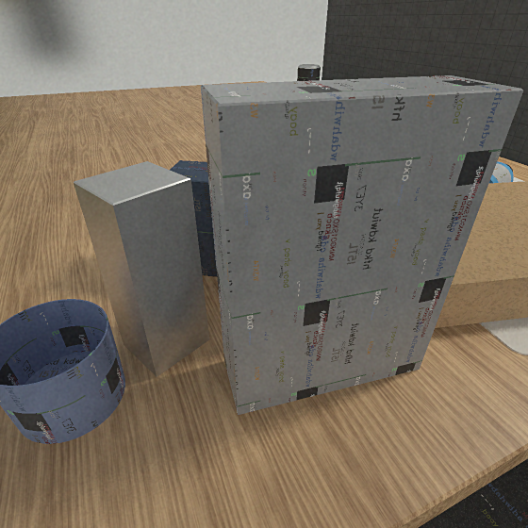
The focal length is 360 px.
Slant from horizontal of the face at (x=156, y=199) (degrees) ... 90
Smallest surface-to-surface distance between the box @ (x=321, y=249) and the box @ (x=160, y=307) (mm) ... 25
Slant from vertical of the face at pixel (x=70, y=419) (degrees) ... 2
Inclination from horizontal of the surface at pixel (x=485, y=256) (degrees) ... 0
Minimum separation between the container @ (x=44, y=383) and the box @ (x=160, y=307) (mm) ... 12
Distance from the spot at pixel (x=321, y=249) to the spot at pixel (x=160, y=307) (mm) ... 122
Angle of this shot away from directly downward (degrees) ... 56
